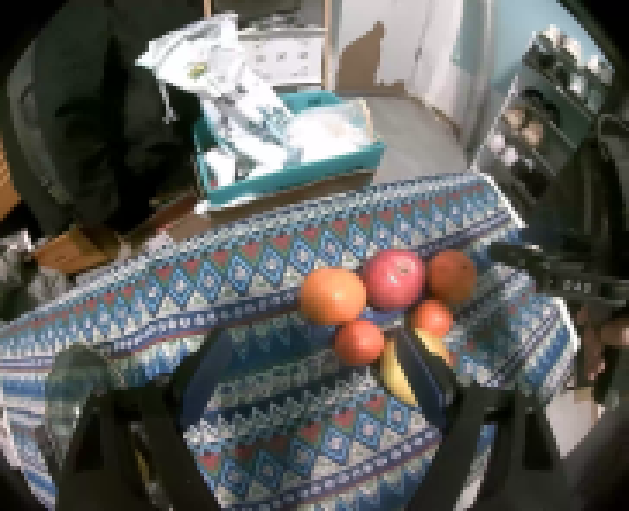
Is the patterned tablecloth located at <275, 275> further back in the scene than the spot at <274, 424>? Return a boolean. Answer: true
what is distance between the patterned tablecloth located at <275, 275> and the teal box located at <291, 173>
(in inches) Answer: 7.7 inches or so.
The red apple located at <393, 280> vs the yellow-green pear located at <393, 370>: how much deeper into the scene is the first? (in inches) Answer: The red apple located at <393, 280> sits 1.4 inches further back.
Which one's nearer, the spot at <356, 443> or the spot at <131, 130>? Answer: Closer: the spot at <356, 443>
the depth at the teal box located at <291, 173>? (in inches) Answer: 14.7 inches.
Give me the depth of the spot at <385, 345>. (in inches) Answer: The depth is 8.3 inches.
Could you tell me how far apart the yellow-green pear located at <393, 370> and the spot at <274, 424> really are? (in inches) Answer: Just about 4.7 inches.
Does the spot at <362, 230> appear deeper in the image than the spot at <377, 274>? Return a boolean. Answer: true
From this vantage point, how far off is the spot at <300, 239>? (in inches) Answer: 10.9 inches or so.
